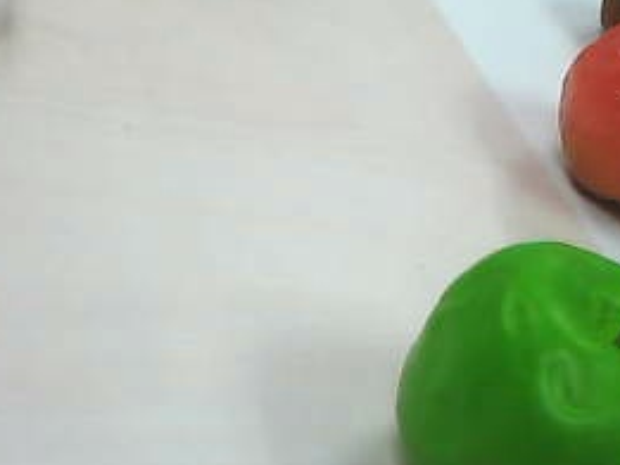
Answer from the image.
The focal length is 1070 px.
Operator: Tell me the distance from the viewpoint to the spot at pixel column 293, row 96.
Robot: 0.404 m from the camera.
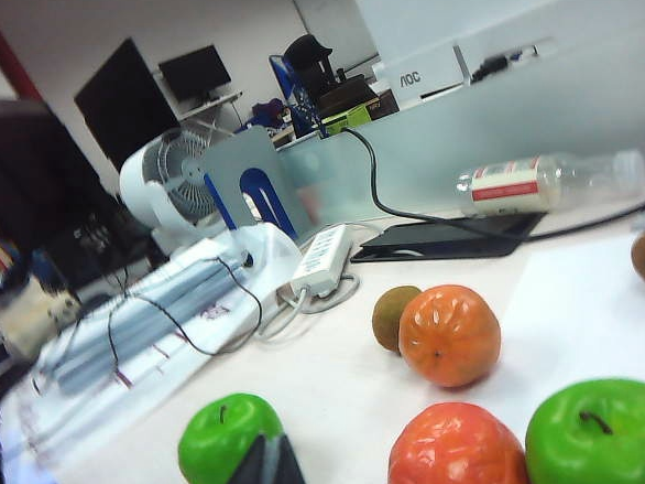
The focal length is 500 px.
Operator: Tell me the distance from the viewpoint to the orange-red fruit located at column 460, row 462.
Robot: 0.247 m from the camera.
